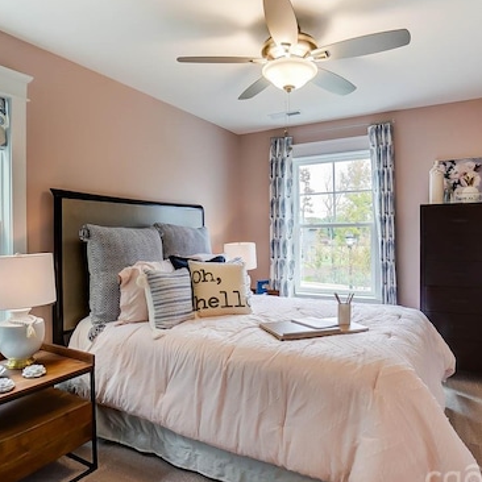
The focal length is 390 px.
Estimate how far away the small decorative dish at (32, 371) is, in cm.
200.8
